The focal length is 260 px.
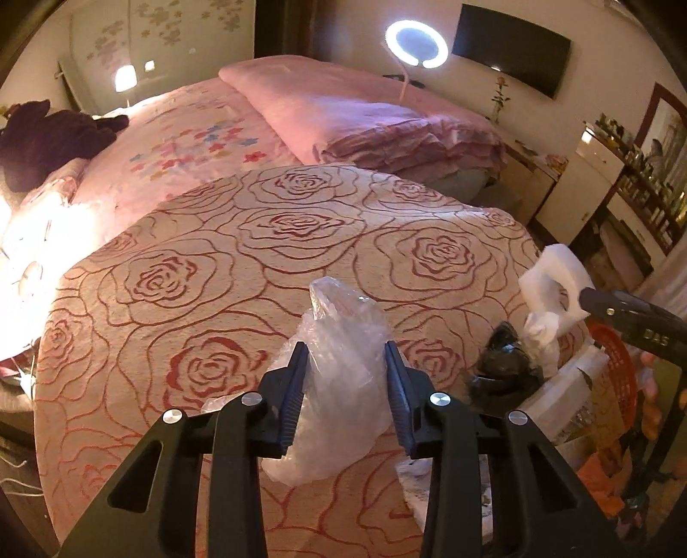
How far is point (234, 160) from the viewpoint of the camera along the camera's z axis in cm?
57.3

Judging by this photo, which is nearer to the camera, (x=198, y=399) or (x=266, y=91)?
(x=198, y=399)

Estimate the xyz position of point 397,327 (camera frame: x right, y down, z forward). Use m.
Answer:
(0.041, 0.032, 0.197)

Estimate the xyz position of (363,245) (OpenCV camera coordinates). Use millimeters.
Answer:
(19, -37, 243)

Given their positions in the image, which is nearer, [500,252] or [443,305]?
[443,305]

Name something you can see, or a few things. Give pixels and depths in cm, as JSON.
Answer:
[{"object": "bed", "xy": [180, 241], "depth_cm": 22.3}, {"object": "crumpled plastic bag", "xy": [339, 378], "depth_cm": 10.6}]

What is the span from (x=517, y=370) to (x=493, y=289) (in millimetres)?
114

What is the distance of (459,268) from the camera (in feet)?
0.798

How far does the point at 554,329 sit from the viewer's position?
15.8 centimetres

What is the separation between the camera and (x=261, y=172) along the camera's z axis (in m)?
0.327

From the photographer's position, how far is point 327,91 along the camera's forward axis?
642 mm

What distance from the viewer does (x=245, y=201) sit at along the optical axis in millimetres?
288

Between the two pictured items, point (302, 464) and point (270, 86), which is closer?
point (302, 464)

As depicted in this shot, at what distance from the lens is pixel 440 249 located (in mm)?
256

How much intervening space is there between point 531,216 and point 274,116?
1503 mm

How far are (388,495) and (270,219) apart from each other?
0.262m

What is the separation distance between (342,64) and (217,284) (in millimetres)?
3634

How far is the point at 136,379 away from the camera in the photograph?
0.139 m
